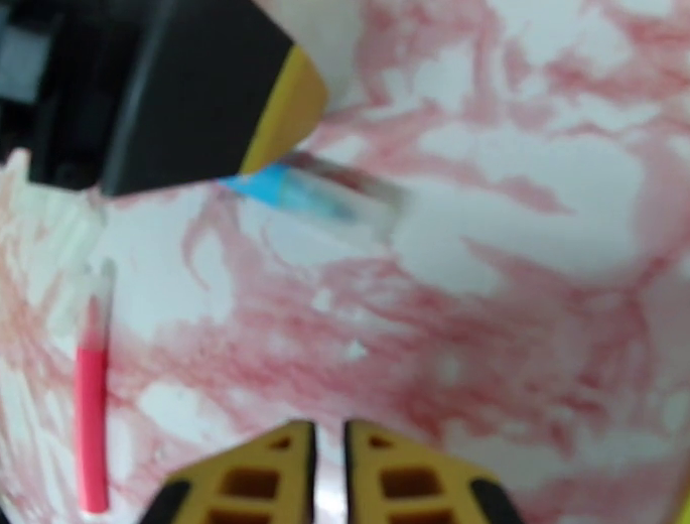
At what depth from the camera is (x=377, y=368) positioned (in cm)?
12.4

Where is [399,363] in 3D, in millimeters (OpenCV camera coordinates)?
(16, 30, 122)

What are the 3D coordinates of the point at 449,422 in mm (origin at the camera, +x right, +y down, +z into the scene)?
(30, 47, 113)

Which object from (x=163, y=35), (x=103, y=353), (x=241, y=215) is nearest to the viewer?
(x=163, y=35)

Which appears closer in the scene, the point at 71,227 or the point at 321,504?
the point at 321,504

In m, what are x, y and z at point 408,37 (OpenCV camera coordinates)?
(0.024, -0.081, 0.136)

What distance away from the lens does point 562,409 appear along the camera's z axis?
100 mm

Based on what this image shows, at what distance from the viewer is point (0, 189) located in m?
0.28

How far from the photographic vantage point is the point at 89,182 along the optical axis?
0.09 meters

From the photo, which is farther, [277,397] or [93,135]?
[277,397]

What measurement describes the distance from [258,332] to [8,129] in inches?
4.06

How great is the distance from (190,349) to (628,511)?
0.17m

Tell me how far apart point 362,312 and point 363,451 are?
0.192 feet

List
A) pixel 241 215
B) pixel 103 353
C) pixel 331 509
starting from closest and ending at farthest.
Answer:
pixel 331 509 < pixel 241 215 < pixel 103 353

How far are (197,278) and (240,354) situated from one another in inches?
1.39

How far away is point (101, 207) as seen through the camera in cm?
19.3

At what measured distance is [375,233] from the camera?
0.13m

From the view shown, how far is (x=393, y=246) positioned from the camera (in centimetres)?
12.8

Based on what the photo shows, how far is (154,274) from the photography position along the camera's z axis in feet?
0.55

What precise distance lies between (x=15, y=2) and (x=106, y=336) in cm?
16.4

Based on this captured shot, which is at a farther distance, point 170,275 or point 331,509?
point 170,275

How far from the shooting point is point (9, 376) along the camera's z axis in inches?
8.96

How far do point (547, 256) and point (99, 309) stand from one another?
0.626 feet
